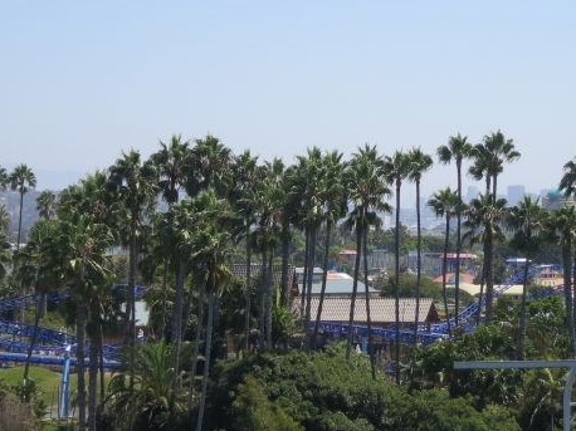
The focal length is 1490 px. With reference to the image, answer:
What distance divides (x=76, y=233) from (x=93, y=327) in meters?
5.31

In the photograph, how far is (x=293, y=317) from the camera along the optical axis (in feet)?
257

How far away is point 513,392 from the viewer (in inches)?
2460

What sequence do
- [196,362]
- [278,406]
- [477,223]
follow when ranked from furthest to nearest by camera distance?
[477,223], [196,362], [278,406]

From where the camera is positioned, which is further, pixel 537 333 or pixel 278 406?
pixel 537 333

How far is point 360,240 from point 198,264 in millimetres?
17318

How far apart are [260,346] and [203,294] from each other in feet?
13.6

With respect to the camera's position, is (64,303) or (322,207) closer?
(322,207)

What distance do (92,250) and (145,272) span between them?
70.6ft

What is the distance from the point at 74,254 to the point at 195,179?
39.0 ft

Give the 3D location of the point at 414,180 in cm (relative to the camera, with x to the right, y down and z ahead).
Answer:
(647, -180, 7625)

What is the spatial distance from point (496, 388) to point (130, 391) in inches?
600

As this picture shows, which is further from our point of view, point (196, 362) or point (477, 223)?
point (477, 223)

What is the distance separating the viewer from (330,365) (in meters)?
58.7

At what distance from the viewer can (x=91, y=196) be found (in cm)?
6697

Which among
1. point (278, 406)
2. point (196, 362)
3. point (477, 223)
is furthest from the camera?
point (477, 223)

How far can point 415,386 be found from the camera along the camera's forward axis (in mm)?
63511

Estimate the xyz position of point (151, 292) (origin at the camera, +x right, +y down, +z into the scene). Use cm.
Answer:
(-704, 395, 7715)

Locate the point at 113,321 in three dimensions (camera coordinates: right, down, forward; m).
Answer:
(-7.25, 4.39, 62.28)

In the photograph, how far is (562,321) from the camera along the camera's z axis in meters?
76.3

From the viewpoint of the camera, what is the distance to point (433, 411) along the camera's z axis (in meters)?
54.5

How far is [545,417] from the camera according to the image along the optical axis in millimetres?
62346

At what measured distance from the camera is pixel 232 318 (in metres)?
77.3
